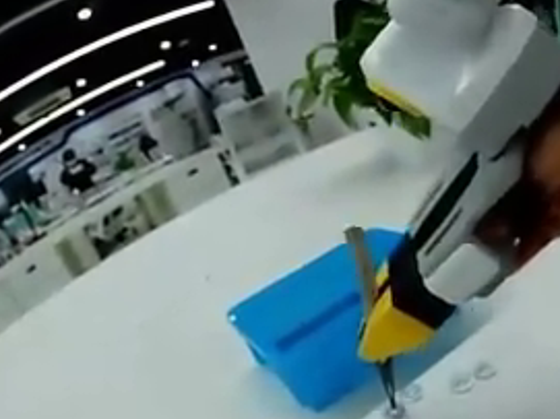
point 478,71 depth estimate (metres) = 0.146
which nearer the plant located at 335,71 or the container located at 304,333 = container
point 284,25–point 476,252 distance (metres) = 3.460
